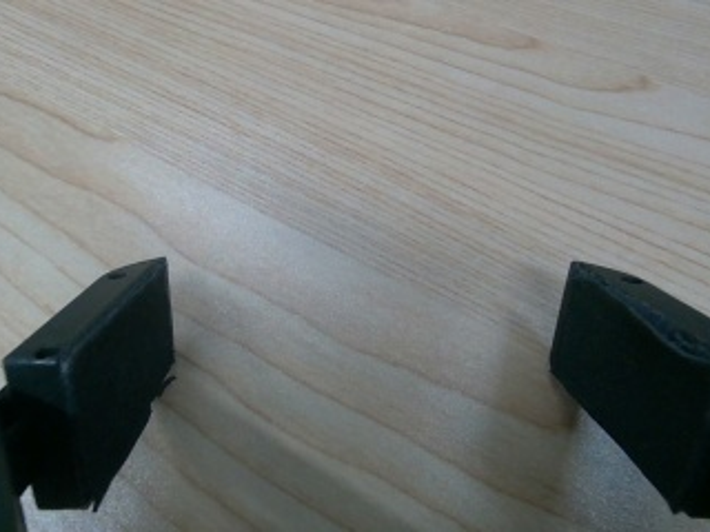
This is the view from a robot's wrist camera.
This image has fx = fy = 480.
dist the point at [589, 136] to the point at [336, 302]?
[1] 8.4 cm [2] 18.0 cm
[1]
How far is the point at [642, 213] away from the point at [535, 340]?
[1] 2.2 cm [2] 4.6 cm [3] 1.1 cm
[2]
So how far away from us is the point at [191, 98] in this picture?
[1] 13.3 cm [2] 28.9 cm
[1]
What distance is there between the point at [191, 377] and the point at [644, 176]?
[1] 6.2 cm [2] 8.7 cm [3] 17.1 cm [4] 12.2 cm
[4]
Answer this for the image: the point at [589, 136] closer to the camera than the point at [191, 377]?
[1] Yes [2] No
[2]
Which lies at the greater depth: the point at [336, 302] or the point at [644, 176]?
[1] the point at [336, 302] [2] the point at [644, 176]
[2]
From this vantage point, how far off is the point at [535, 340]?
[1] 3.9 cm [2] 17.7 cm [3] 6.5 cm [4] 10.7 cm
[4]
